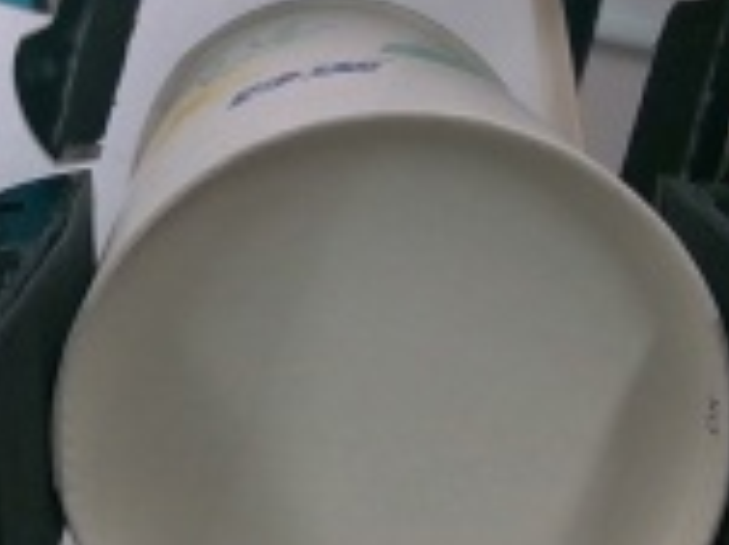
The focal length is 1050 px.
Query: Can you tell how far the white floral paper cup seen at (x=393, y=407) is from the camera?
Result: About 8 cm.
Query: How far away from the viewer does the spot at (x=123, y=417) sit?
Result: About 8 cm.
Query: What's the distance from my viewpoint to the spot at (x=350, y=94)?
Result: About 8 cm.
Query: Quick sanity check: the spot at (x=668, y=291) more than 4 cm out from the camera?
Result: Yes.
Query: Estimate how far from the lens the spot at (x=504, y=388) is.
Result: About 9 cm.
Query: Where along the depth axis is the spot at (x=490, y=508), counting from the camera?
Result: About 9 cm.
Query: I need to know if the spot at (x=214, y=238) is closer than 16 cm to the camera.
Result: Yes.
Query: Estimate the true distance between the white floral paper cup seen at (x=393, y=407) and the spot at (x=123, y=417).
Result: About 2 cm.
